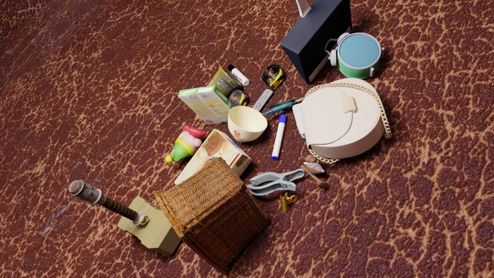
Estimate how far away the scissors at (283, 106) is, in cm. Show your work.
Opposite edges: (262, 113), (303, 99)
Real size across the view ≈ 13.1 cm
Size in pixels = √((303 − 262)² + (113 − 99)²) = 43 px
Focal length ≈ 400 px
Depth = focal length × real size ÷ size in pixels = 400 × 13.1 ÷ 43 = 121.9 cm
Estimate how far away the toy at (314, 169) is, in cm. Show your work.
Opposite edges: (304, 158), (329, 185)
Real size across the view ≈ 9.6 cm
Size in pixels = √((329 − 304)² + (185 − 158)²) = 37 px
Depth = focal length × real size ÷ size in pixels = 400 × 9.6 ÷ 37 = 103.8 cm
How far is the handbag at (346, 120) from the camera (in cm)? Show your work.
Opposite edges: (305, 134), (383, 106)
Real size across the view ≈ 21.8 cm
Size in pixels = √((383 − 305)² + (134 − 106)²) = 83 px
Depth = focal length × real size ÷ size in pixels = 400 × 21.8 ÷ 83 = 105.1 cm
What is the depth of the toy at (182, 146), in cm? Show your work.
Opposite edges: (191, 125), (169, 163)
Real size across the view ≈ 13.6 cm
Size in pixels = √((191 − 169)² + (163 − 125)²) = 44 px
Depth = focal length × real size ÷ size in pixels = 400 × 13.6 ÷ 44 = 123.6 cm
